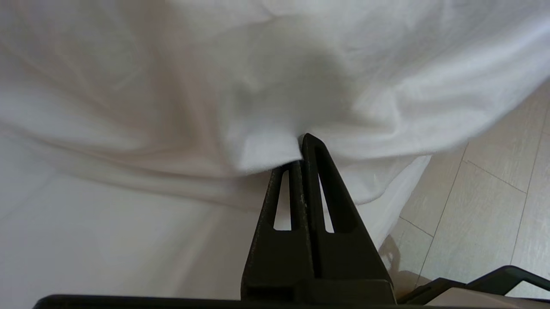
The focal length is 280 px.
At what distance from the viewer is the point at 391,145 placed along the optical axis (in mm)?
137

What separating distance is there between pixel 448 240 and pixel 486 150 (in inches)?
12.56

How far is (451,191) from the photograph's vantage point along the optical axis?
2.537 ft

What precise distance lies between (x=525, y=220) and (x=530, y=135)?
284 mm

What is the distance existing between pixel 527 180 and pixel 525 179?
0.012 metres

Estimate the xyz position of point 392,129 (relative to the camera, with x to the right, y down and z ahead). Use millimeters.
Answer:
(57, -14, 137)

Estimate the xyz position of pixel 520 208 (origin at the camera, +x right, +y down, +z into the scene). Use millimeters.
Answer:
(698, 145, 791)

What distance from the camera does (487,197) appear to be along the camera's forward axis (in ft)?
2.570

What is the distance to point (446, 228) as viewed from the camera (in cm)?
73.2

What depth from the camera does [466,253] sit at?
0.716m

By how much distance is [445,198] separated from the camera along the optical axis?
76.1 cm

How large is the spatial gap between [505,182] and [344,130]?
0.919 metres

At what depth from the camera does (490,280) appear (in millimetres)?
498

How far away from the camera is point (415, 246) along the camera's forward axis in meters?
0.707

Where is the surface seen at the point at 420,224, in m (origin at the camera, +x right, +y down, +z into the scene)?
(0.379, 0.173, 0.730)

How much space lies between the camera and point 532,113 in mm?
921
